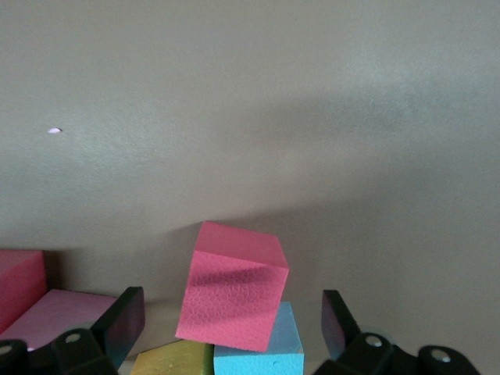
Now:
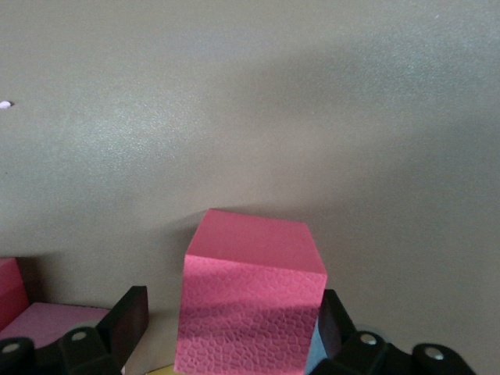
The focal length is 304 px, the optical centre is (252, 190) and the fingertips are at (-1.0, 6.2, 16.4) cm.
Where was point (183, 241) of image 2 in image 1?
[182, 244]
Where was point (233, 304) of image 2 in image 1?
[223, 287]
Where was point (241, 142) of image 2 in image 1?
[235, 169]
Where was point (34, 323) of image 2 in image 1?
[51, 307]
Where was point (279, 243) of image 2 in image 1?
[257, 247]
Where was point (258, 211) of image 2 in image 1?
[243, 223]
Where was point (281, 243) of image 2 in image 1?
[258, 247]
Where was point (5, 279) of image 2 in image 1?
[30, 269]
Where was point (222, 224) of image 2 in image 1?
[215, 232]
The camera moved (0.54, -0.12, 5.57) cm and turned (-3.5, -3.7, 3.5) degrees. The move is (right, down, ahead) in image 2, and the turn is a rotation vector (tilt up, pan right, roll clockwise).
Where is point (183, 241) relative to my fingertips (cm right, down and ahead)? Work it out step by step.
In image 1: (182, 244)
Lens distortion: small
Corrected for the turn = (182, 244) rotated by (3.5, 3.7, -3.5) degrees = (206, 228)
Shift in x = 206 - 183 = 23 px
Pixels from centre = 206 - 252 = -46 px
Depth = (focal length · move right - pixels from centre · move ahead) / shift = (304 · 0.54 - (-46) · 5.57) / 23 = (164.16 - (-256.22)) / 23 = 420.38 / 23 = 18.3 cm
Right of the camera = (x - centre x) · depth / focal length = (183 - 252) · 18.3 / 304 = -4.2 cm
Down from the camera = (y - centre y) · depth / focal length = (241 - 190) · 18.3 / 304 = 3.1 cm
From the fingertips = (right, down, depth) - fingertips = (-4.2, 3.1, 18.3) - (-1.0, 6.2, 16.4) = (-3.2, -3.1, 1.9) cm
Is that point where the fingertips would close? no
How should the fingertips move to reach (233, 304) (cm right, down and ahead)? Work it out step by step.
In image 1: (223, 287)
Lens distortion: small
Corrected for the turn = (223, 287) rotated by (3.5, 3.7, -3.5) degrees = (248, 268)
Shift in y = 268 - 304 = -36 px
Pixels from centre = 268 - 190 = 78 px
Depth = (focal length · move down - pixels from centre · move ahead) / shift = (304 · (-0.12) - 78 · 5.57) / (-36) = (-36.48 - 434.46) / (-36) = -470.94 / (-36) = 13.1 cm
Right of the camera = (x - centre x) · depth / focal length = (233 - 252) · 13.1 / 304 = -0.8 cm
Down from the camera = (y - centre y) · depth / focal length = (304 - 190) · 13.1 / 304 = 4.9 cm
From the fingertips = (right, down, depth) - fingertips = (-0.8, 4.9, 13.1) - (-1.0, 6.2, 16.4) = (0.2, -1.3, -3.3) cm
Is that point where the fingertips would close? maybe
